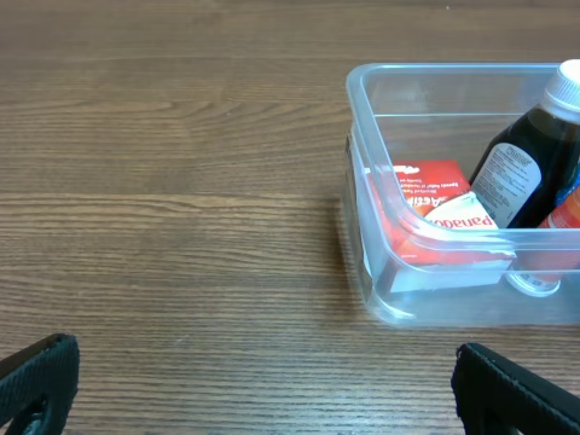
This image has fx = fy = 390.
Seen from the camera, the point at (x=505, y=254) lies at a depth of 16 cm.
Relative to the camera, the point at (x=36, y=363) sits at a depth of 8 cm.
From the viewpoint of this photo, the point at (x=6, y=180) is 29 cm away.
The camera's distance to the point at (x=516, y=271) comes out to 18 cm.
The point at (x=338, y=301) lies at roughly 24 cm from the camera.
Comparing the point at (x=366, y=336) and the point at (x=227, y=209), the smaller distance from the camera belongs to the point at (x=366, y=336).
The point at (x=505, y=254) lies at a distance from the point at (x=366, y=336) of about 10 cm.
The actual distance between the point at (x=338, y=301) and the point at (x=227, y=209) is close to 10 cm.
